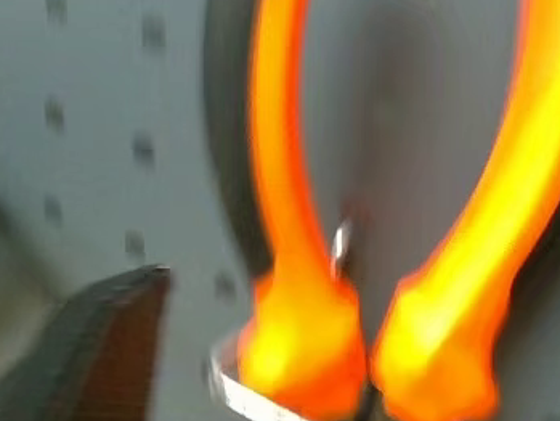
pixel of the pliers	(466,275)
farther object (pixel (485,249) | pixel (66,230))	Pixel (66,230)
